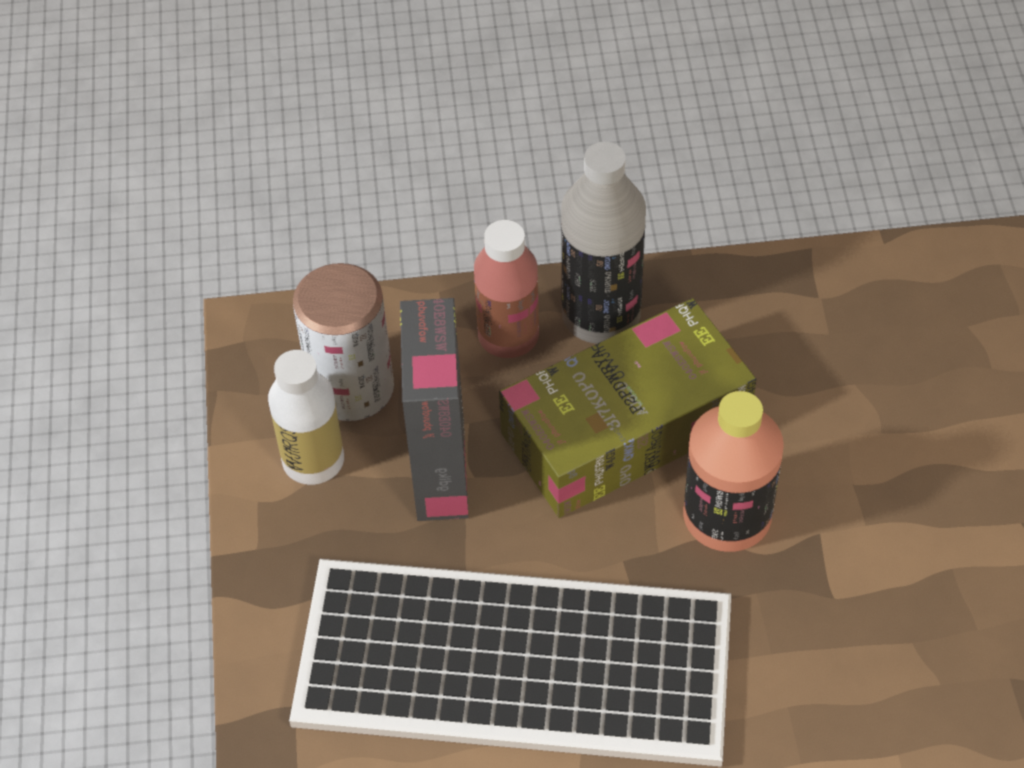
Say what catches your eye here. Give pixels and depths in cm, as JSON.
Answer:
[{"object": "bottle", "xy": [602, 247], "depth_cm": 147.0}, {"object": "keyboard", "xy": [515, 662], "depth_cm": 139.4}]

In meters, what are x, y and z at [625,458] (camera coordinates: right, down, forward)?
(0.084, 0.055, 1.463)

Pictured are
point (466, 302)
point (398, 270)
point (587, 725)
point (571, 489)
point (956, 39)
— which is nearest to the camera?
point (587, 725)

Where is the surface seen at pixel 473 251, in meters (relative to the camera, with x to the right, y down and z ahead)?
(-0.055, -0.190, 2.835)

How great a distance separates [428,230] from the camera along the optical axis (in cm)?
285.9

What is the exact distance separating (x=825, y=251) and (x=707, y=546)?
0.978 ft

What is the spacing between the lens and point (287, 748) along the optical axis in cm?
138.0

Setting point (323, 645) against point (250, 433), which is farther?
point (250, 433)

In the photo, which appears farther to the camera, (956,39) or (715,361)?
(956,39)

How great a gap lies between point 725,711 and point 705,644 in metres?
0.049

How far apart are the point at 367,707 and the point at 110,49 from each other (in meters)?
1.932

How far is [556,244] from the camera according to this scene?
9.314ft

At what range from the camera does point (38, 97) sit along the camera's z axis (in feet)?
9.928

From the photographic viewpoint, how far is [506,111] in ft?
9.800

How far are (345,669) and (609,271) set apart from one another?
1.176 ft

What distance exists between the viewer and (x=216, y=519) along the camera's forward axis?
1.487 m

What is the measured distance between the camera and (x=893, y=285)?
1597 mm

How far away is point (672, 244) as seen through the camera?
111.57 inches
